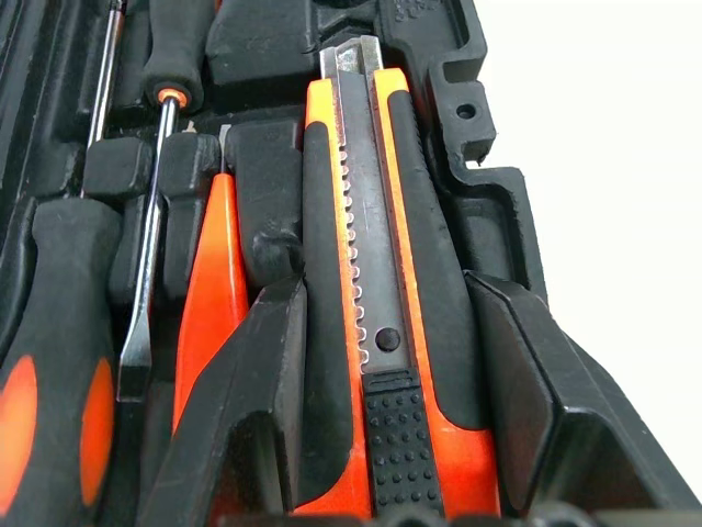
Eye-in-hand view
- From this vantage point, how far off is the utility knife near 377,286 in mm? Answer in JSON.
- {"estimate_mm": 103}
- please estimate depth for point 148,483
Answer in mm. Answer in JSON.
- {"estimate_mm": 99}
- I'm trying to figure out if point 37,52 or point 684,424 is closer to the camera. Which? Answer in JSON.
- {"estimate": "point 684,424"}
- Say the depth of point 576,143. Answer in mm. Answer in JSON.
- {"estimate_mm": 133}
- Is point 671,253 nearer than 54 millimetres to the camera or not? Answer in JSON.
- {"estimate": false}
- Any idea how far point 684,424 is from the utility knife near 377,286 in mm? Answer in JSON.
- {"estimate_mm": 80}
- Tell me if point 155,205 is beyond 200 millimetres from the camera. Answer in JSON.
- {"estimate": false}
